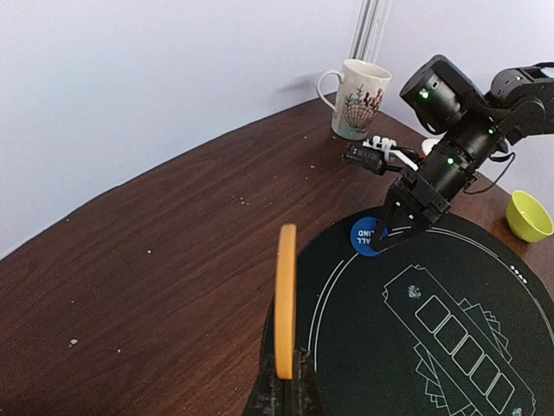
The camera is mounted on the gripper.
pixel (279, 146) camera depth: 49 cm
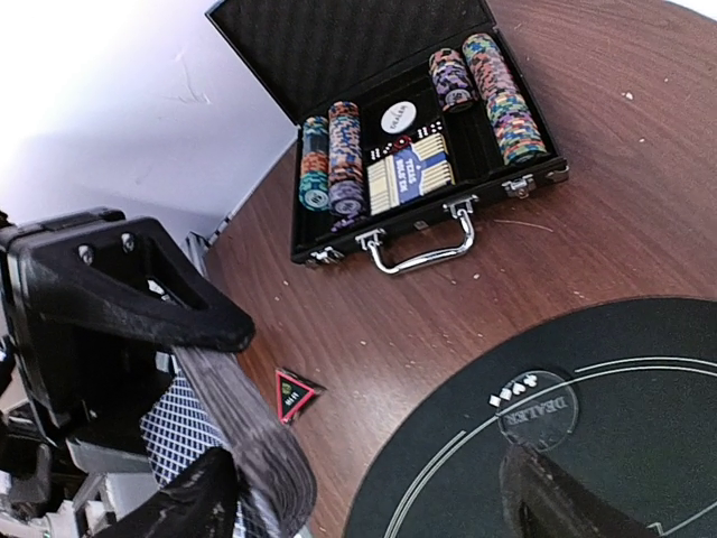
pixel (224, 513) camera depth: 7 cm
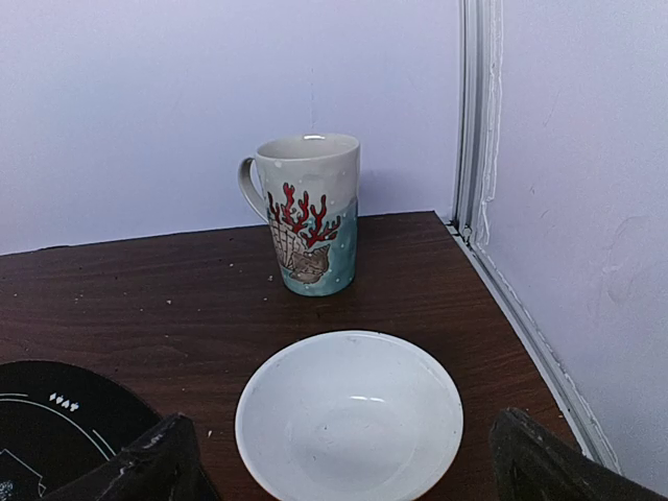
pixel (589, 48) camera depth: 21 cm
